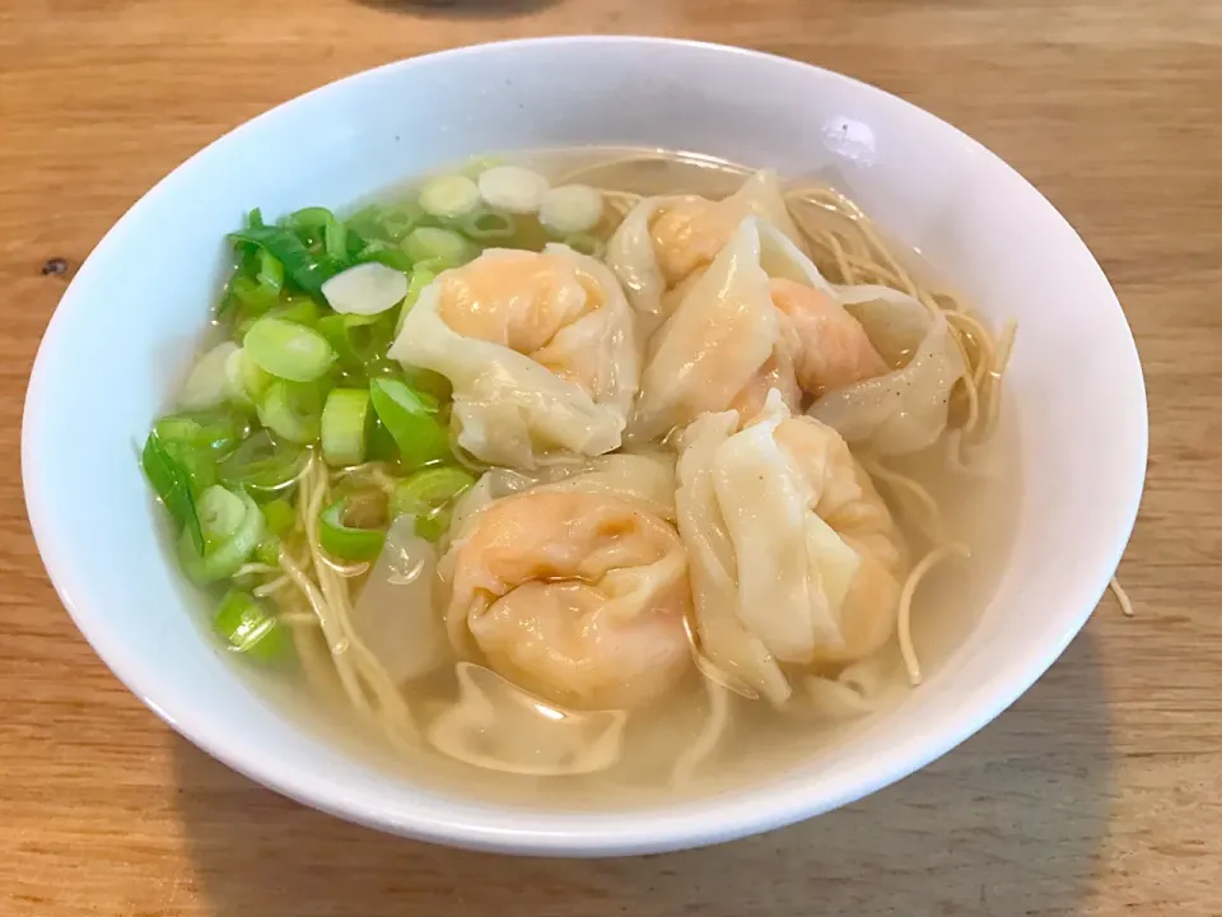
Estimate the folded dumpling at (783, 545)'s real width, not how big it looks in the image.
Roughly 4.2cm.

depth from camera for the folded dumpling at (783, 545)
That's 24.0cm.

